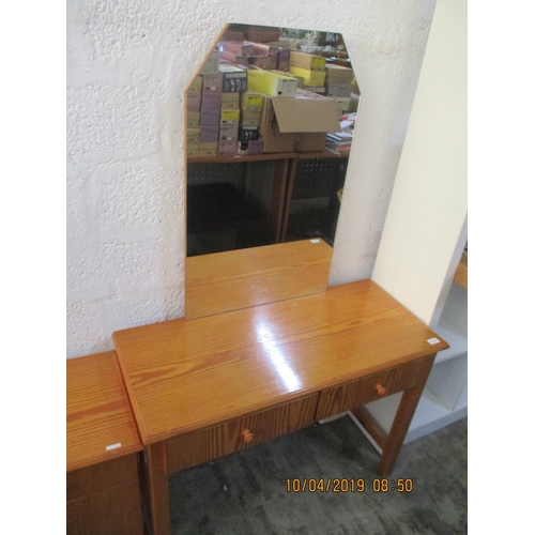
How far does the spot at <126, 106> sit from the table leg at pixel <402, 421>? Around 1.4m.
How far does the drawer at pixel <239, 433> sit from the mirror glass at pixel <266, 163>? Around 0.8m.
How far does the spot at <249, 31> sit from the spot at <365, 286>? Around 1.0m.
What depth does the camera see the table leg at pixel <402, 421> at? Looks like 2.1m.
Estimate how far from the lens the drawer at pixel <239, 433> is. Depth: 1.7m.
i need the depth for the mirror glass I'd say 1.8m.
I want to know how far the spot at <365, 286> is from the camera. Somewhere near 2.2m.
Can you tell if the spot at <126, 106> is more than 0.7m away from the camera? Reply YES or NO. YES
